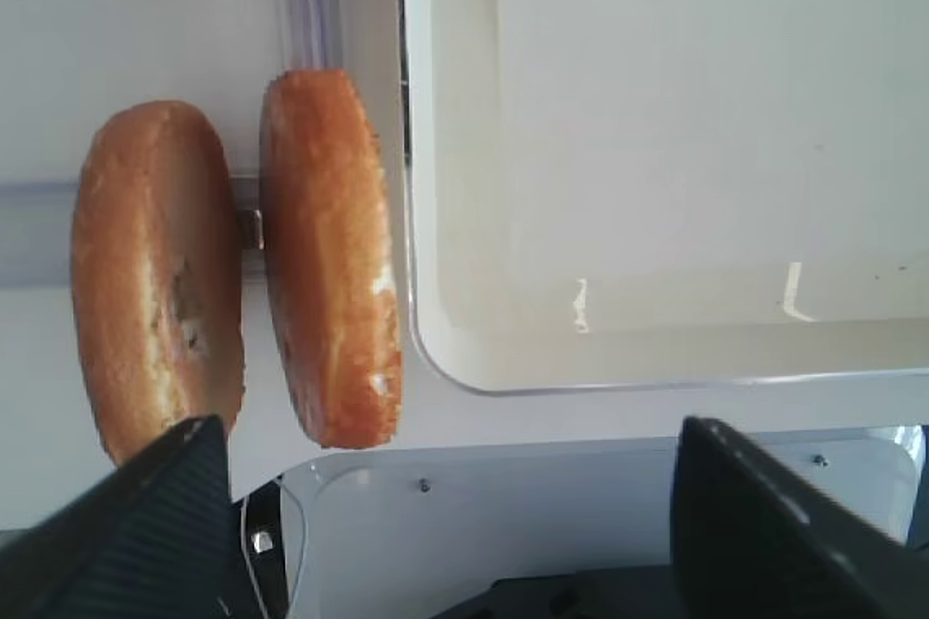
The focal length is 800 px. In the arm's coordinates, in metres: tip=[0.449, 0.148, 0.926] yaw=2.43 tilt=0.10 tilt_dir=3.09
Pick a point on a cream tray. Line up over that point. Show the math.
Cream tray: pixel (462, 351)
Going straight down, the gripper lands at: (409, 222)
Offset right in the picture ≈ 0.017 m
Offset up in the picture ≈ -0.046 m
Picture right, in the arm's axes = (cos(yaw), sin(yaw)) = (cos(2.43), sin(2.43)) = (-0.757, 0.653)
Picture up, in the arm's axes = (-sin(yaw), cos(yaw)) = (-0.653, -0.757)
Move = offset right × picture right + offset up × picture up = 0.017 × (-0.757, 0.653) + (-0.046) × (-0.653, -0.757) = (0.017, 0.046) m
New position = tip + move = (0.449, 0.148) + (0.017, 0.046) = (0.466, 0.194) m
Length of the move = √(0.017² + 0.046²) = 0.049 m
Lined up before moving (within 0.02 m)? 0.049 ≥ 0.02, so no
